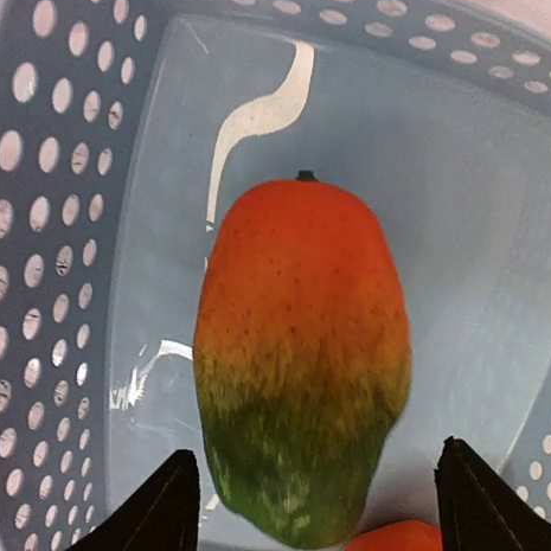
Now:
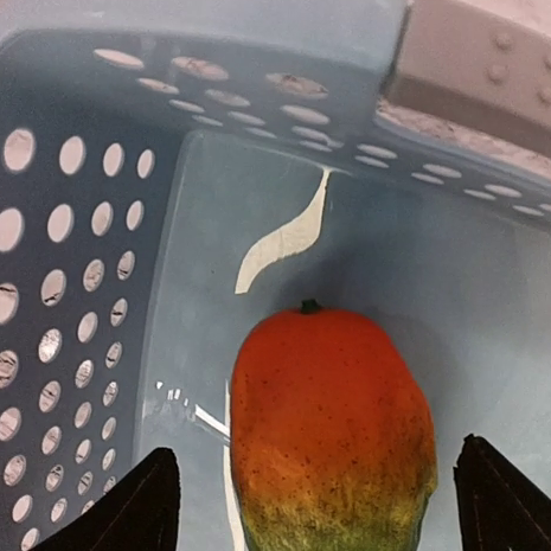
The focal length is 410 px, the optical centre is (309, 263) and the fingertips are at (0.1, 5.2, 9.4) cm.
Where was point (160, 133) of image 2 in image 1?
[154, 7]
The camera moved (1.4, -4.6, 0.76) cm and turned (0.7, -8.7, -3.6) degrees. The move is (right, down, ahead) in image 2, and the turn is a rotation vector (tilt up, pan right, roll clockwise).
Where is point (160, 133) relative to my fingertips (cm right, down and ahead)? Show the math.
In image 1: (154, 7)
Lens distortion: too large to triangulate
Depth by eye ≈ 10.5 cm
Right of the camera ≈ -4.2 cm
Down from the camera ≈ -3.6 cm
Offset = (right, down, depth) - fingertips = (-4.2, -3.6, 10.5) - (0.1, 5.2, 9.4) = (-4.3, -8.8, 1.1) cm
Between the fingers? no
